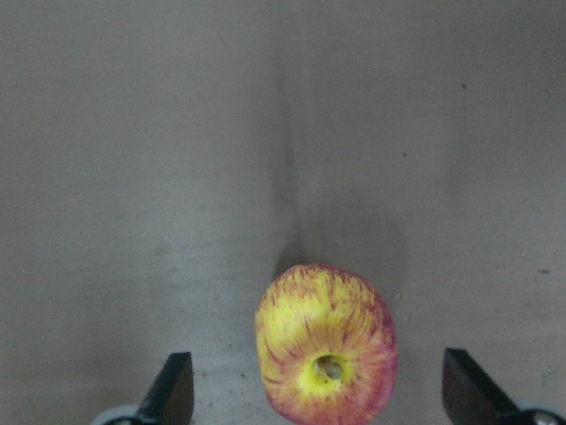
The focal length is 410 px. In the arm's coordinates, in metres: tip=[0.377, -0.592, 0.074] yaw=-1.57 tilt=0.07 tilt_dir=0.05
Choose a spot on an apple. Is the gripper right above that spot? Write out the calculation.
Apple: pixel (327, 341)
Spot straight below the gripper: (314, 354)
Error right in the picture: about 0.006 m
Error up in the picture: about 0.006 m
Picture right, in the arm's axes = (cos(yaw), sin(yaw)) = (cos(-1.57), sin(-1.57)) = (0.001, -1.000)
Picture up, in the arm's axes = (-sin(yaw), cos(yaw)) = (1.000, 0.001)
Move = error right * picture right + error up * picture up = 0.006 * (0.001, -1.000) + 0.006 * (1.000, 0.001) = (0.006, -0.006) m
New position = tip + move = (0.377, -0.592) + (0.006, -0.006) = (0.383, -0.598) m
Length of the move = sqrt(0.006^2 + (-0.006)^2) = 0.008 m
Lined up (within 0.02 m)? 0.008 < 0.02, so yes
